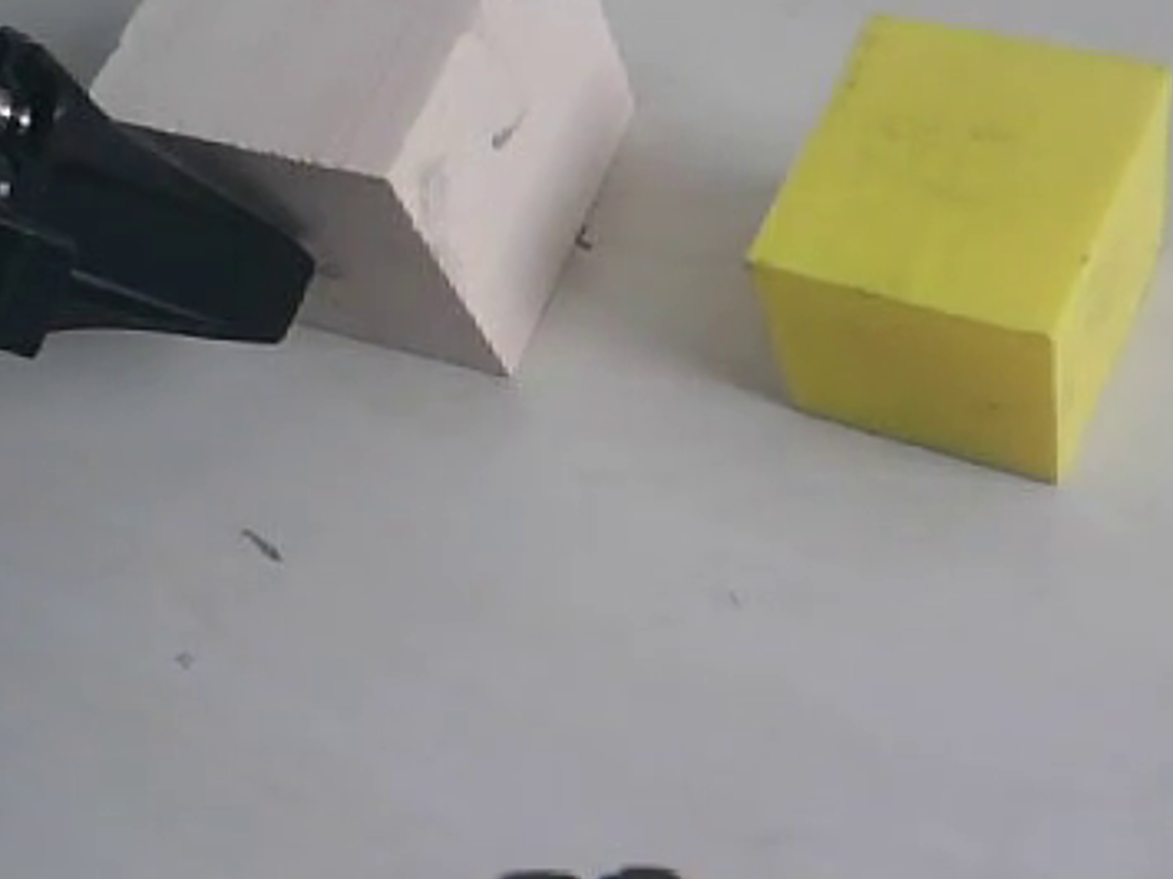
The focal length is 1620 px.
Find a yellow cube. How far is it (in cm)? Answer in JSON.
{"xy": [953, 259], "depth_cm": 29.6}
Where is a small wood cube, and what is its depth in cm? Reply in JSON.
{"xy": [381, 34], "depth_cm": 33.1}
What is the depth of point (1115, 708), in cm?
31.5
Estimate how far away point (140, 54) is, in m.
0.349
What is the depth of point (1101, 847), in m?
0.305
